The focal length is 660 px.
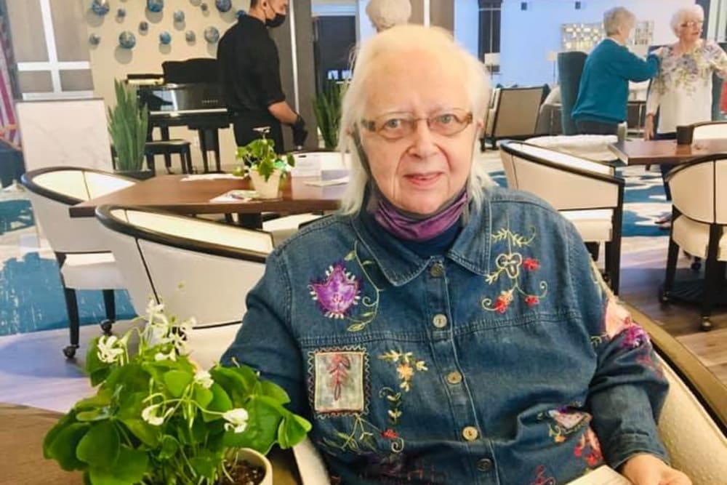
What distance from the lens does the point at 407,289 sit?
1188 millimetres

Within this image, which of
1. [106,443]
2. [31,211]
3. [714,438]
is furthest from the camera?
[31,211]

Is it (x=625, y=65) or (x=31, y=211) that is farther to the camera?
(x=31, y=211)

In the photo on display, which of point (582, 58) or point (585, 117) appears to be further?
point (582, 58)

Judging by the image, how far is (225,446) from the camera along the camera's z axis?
73cm

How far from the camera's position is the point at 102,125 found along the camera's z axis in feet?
18.0

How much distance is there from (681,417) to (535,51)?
13.5 meters

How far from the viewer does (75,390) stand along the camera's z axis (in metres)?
2.87

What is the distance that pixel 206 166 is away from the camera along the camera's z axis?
818cm

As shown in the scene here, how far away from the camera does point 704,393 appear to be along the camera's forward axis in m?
1.17

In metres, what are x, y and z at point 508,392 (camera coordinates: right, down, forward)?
(0.25, 0.26, 1.16)

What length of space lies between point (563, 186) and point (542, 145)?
1302 millimetres

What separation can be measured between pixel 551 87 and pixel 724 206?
961cm

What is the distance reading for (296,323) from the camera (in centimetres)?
117

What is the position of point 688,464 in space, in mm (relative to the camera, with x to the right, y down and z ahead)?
(559, 382, 1144)

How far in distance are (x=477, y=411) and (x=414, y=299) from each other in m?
0.22

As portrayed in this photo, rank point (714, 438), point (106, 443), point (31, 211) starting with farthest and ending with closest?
point (31, 211)
point (714, 438)
point (106, 443)

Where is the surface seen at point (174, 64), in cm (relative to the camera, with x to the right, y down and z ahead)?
(-234, -221, 825)

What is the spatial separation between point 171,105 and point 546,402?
7535 millimetres

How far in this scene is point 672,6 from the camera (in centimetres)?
1302

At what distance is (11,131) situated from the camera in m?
7.72

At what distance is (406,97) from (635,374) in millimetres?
650

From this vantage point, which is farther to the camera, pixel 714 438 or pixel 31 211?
pixel 31 211
